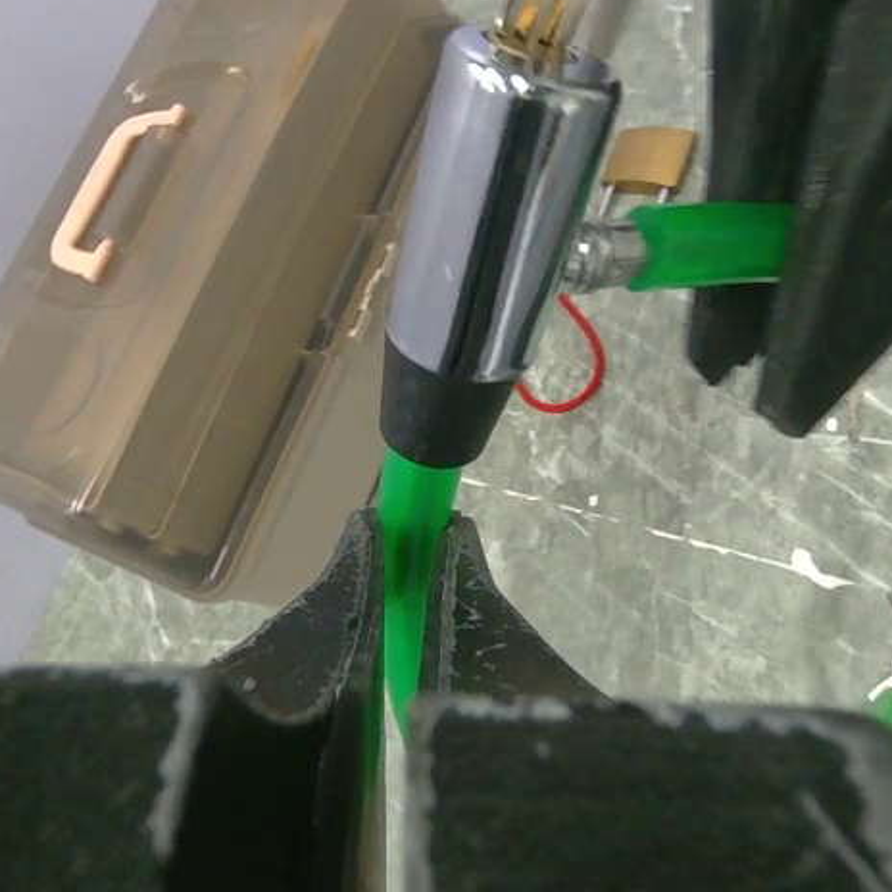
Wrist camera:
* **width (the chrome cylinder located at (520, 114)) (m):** 0.020
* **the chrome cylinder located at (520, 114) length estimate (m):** 0.040
